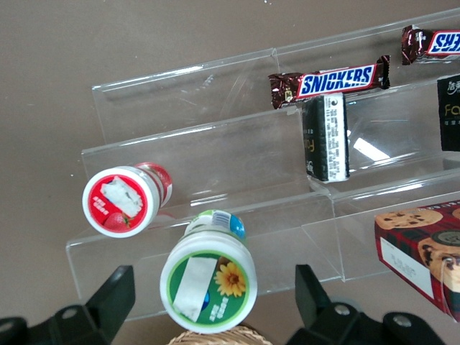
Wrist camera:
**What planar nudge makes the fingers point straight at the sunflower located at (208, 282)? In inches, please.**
0.1 in to the left and 0.2 in down.

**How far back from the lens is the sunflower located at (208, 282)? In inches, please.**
About 5.9 in.

